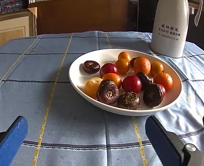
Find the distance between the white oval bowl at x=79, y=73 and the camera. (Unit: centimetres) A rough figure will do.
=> 33
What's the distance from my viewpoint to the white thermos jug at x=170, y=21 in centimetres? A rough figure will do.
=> 43
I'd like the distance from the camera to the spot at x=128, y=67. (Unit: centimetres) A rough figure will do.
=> 34
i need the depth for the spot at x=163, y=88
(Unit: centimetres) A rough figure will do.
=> 27
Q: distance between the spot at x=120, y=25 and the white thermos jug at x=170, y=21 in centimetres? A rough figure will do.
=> 83
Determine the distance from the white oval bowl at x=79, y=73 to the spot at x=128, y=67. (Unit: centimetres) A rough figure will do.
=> 12
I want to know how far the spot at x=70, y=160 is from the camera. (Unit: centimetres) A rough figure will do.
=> 18
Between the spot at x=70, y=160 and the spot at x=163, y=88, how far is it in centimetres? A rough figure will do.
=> 21
